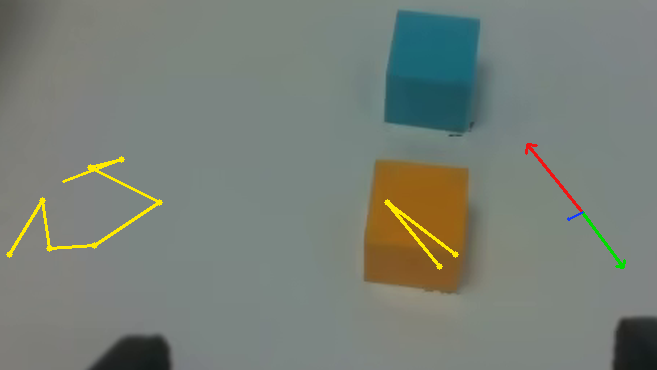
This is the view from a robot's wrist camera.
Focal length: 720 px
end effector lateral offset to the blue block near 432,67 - Right: 5 centimetres
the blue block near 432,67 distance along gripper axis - 29 centimetres
